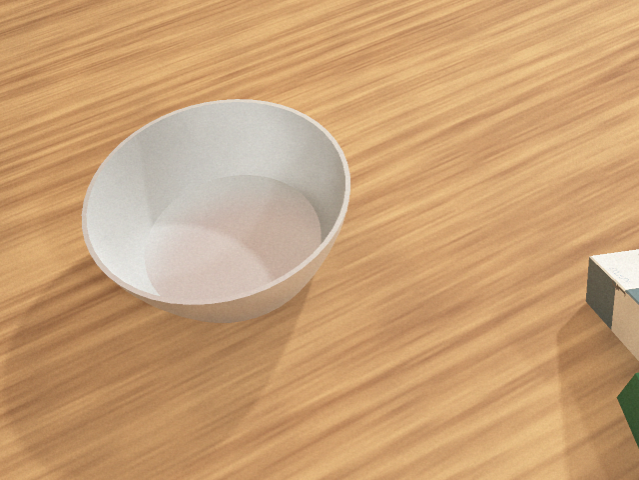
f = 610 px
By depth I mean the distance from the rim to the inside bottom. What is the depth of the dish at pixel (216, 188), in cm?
3 cm
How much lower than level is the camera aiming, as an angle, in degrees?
53 degrees
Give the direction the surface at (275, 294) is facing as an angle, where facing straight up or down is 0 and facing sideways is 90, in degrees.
74 degrees
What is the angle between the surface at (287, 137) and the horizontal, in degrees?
71 degrees
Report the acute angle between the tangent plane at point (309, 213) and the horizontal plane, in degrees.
1 degree
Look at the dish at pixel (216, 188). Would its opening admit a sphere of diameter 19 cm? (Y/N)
N
